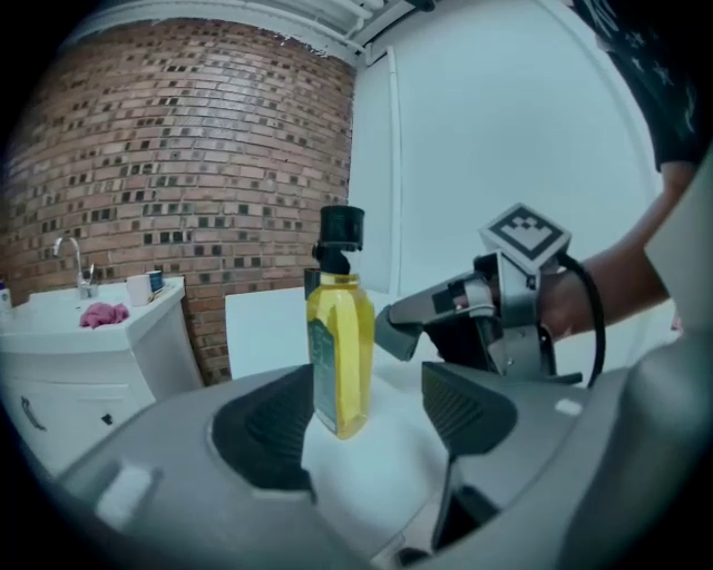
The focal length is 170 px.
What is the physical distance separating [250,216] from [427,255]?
2.548ft

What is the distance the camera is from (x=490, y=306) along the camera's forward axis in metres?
0.12

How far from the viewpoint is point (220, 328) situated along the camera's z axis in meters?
0.62

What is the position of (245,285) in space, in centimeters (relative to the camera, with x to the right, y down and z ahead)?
(-53.9, 1.4, 67.9)

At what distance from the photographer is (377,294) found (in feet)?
2.36

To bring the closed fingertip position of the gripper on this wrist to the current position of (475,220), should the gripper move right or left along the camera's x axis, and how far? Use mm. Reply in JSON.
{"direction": "right", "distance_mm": 357}

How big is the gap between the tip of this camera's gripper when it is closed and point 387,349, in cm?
7.1

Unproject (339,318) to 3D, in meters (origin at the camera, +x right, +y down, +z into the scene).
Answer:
(-0.016, 0.024, 0.107)

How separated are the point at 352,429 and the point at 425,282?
578mm

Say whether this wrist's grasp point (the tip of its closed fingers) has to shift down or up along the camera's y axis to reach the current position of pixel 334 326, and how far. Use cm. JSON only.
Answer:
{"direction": "up", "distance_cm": 2.4}

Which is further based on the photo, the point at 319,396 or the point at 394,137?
the point at 394,137

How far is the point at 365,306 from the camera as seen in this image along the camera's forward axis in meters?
0.12

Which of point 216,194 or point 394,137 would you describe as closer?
point 216,194

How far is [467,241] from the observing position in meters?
0.50

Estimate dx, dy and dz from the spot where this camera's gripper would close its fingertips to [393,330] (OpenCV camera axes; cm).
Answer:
(2.5, -0.2, 6.5)

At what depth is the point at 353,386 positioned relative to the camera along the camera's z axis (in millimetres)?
118

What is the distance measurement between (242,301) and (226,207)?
42.1 cm

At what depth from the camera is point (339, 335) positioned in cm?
10.8

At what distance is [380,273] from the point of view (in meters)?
0.79

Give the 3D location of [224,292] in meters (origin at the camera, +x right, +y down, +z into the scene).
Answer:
(-0.615, 0.043, 0.621)

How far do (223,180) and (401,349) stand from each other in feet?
2.93

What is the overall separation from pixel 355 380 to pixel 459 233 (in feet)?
1.88

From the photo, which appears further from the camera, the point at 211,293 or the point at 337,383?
the point at 211,293

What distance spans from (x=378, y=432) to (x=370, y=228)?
809 millimetres

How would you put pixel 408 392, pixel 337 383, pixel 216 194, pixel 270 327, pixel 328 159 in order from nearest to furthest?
pixel 337 383
pixel 408 392
pixel 270 327
pixel 216 194
pixel 328 159

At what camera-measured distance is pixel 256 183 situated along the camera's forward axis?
62.6 cm

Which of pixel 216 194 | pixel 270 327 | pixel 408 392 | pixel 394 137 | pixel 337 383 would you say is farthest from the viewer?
pixel 394 137
